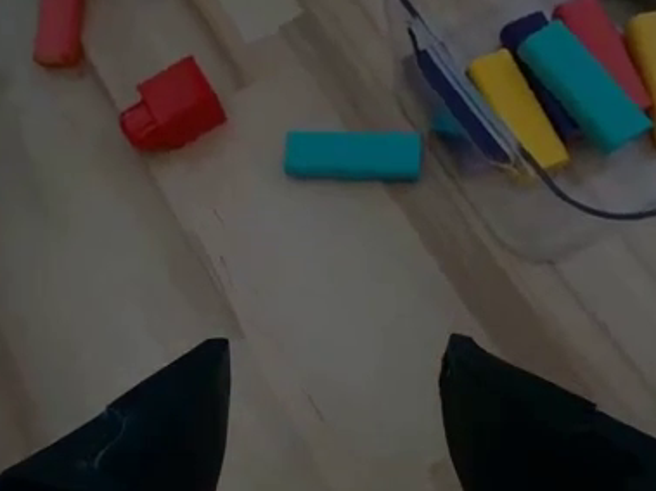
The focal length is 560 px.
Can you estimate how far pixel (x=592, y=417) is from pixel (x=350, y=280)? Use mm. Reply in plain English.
~240 millimetres
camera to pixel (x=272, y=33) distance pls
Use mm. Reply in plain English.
It's roughly 361 millimetres from the lens.
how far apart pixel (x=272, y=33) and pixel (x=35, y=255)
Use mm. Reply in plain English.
Looks like 203 millimetres.
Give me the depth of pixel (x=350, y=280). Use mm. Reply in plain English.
Depth: 313 millimetres.
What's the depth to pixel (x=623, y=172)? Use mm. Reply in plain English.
Pixel (x=623, y=172) sits about 319 millimetres away.
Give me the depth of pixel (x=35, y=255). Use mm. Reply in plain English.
Approximately 330 millimetres.
